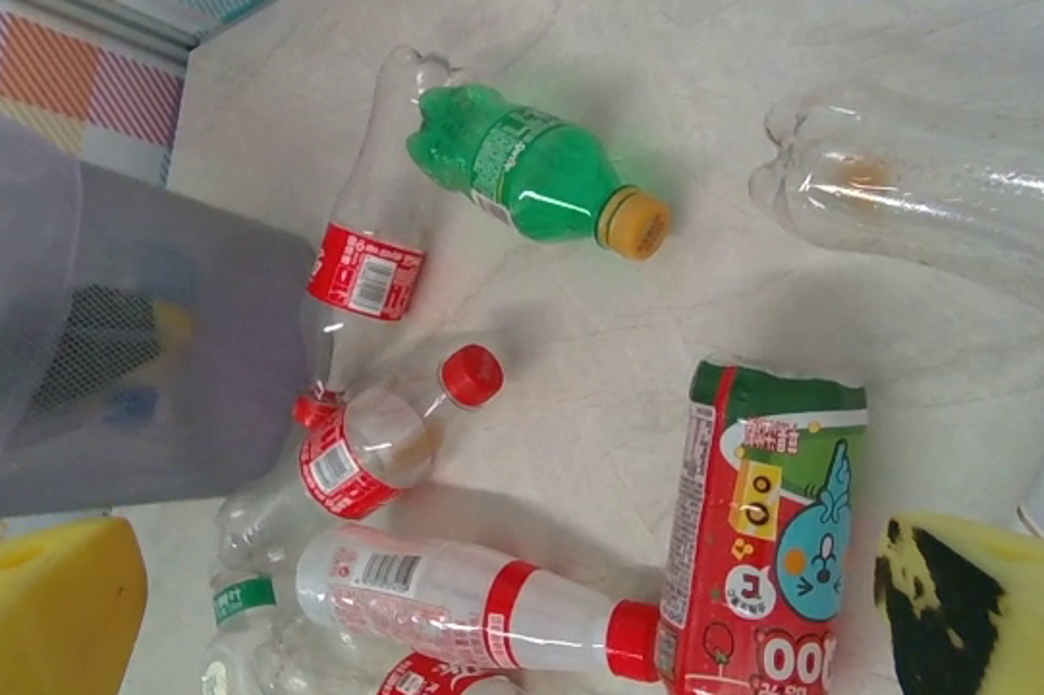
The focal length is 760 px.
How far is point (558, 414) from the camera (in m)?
0.394
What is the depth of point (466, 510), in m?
0.425
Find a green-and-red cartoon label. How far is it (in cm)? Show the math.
Location: (770, 450)
Edges: (673, 538), (843, 562)
Span in the image = sqrt((843 - 673)^2 + (562 - 538)^2) = 172 px
True span: about 5.7 cm
Distance from the camera = focal length * true span / span in the image = 760 * 5.7 / 172 = 25.2 cm
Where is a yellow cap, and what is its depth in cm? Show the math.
Location: (633, 222)
Edges: (604, 209), (664, 239)
Span in the image = sqrt((664 - 604)^2 + (239 - 209)^2) = 67 px
True span: about 3.2 cm
Distance from the camera = focal length * true span / span in the image = 760 * 3.2 / 67 = 36.3 cm
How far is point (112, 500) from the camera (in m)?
0.427
